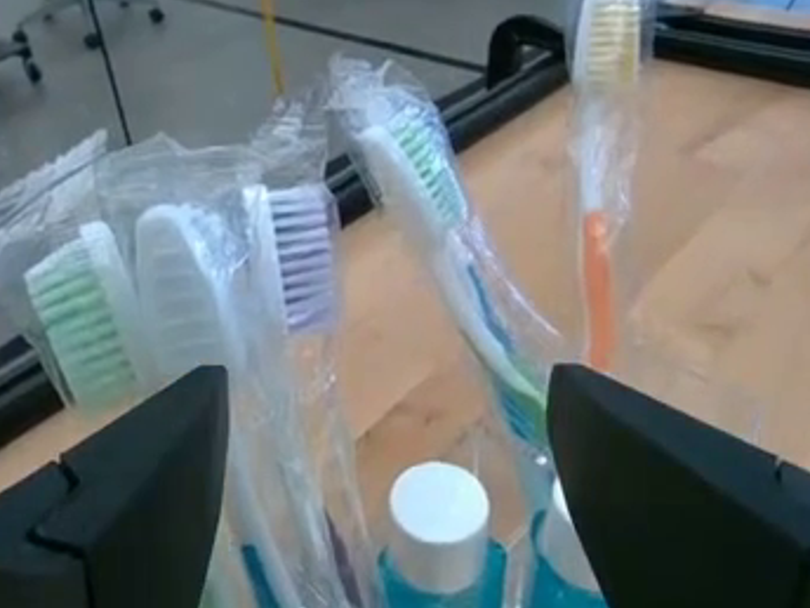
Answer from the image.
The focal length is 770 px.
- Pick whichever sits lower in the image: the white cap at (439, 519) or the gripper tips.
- The white cap at (439, 519).
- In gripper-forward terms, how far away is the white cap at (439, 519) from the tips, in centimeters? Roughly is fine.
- Roughly 4 centimeters.
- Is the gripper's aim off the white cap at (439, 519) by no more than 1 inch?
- No
